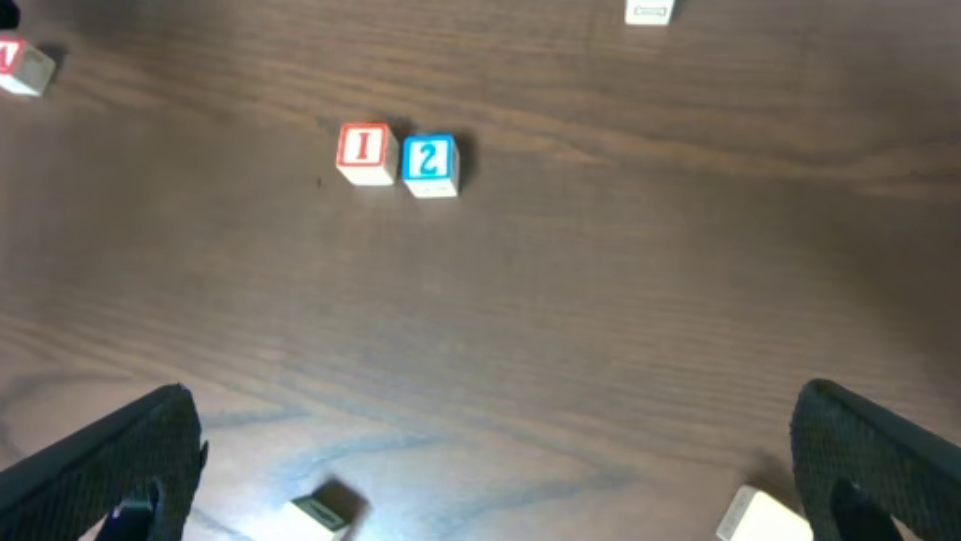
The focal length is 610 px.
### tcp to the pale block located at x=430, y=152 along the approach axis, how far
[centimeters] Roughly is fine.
28 centimeters.

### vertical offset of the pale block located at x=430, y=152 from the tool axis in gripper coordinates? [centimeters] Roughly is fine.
Down by 5 centimeters.

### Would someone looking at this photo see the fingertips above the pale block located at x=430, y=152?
No.

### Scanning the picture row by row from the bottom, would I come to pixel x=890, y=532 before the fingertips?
Yes.

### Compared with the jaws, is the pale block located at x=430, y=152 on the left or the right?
Left.

